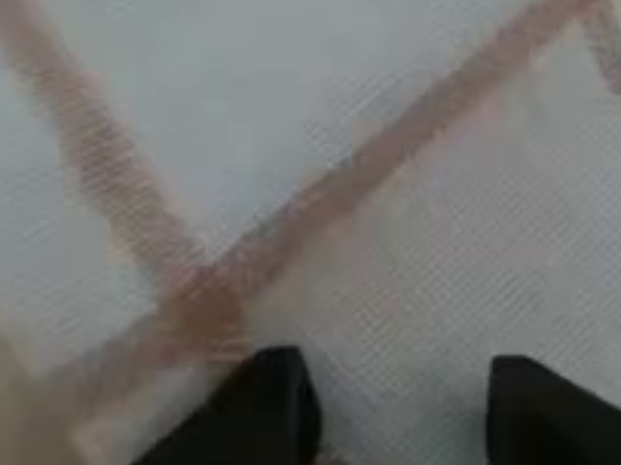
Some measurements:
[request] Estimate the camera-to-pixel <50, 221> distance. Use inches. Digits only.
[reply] 4.4
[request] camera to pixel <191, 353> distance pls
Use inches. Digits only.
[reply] 4.4
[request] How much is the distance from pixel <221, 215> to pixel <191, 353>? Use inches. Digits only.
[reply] 0.6
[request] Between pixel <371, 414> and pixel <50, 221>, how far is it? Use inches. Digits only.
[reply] 1.7
